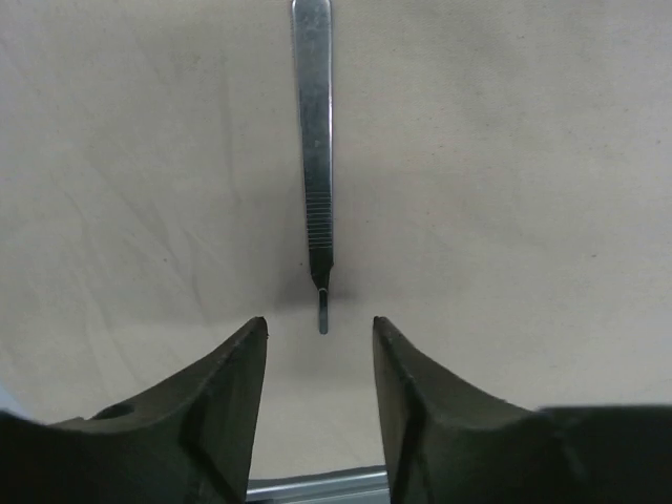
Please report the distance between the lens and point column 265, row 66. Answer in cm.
12.4 centimeters

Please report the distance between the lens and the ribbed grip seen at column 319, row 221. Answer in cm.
15.1 centimeters

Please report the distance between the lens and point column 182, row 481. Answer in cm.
6.7 centimeters

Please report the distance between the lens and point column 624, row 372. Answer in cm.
20.8 centimeters

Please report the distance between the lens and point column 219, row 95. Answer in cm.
12.7 centimeters

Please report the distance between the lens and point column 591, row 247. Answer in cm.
16.6 centimeters

